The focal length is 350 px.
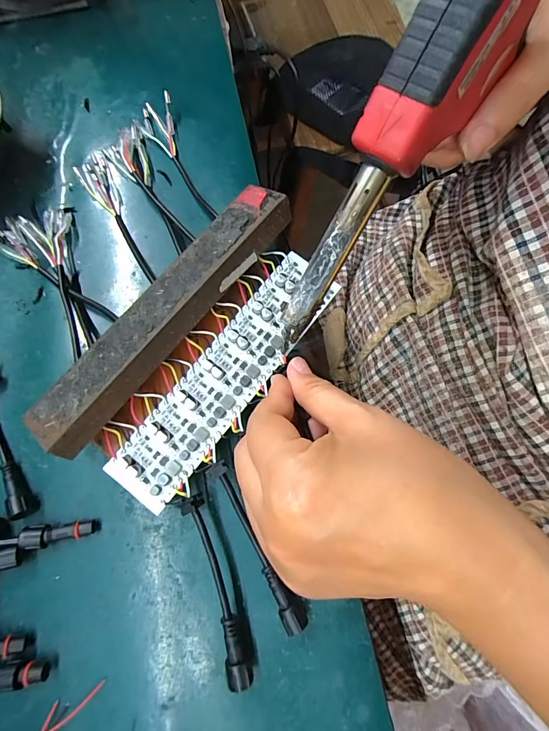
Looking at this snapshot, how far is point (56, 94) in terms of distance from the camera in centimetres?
30.1

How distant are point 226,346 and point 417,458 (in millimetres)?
128

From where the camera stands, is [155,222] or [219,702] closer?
[219,702]

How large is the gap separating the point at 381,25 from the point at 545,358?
2.510 feet

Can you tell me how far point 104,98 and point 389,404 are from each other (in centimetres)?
34.5

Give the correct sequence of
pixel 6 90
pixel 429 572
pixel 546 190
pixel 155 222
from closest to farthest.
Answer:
pixel 429 572 → pixel 546 190 → pixel 155 222 → pixel 6 90

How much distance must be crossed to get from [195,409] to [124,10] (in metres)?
0.381

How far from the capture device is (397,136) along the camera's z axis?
140mm

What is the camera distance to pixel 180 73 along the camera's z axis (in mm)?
303

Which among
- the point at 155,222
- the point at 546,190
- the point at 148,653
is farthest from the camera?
the point at 155,222

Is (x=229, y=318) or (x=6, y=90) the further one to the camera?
(x=6, y=90)

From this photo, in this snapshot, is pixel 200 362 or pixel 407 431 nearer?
pixel 407 431

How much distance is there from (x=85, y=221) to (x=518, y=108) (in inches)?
10.87

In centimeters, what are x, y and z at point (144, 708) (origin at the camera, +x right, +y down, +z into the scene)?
(-6.8, 17.8, 18.3)

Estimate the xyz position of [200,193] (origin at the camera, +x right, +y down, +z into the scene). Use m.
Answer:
(-0.057, -0.134, 0.274)

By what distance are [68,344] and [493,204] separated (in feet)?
0.922

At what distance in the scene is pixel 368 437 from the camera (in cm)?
14.3

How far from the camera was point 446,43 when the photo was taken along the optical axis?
126 mm

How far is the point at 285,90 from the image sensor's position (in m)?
0.532

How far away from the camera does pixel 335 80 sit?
511 mm

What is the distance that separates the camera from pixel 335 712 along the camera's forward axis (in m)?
0.181

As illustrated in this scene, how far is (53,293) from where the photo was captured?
25.0cm

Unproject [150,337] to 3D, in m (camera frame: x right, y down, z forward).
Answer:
(-0.066, -0.015, 0.189)
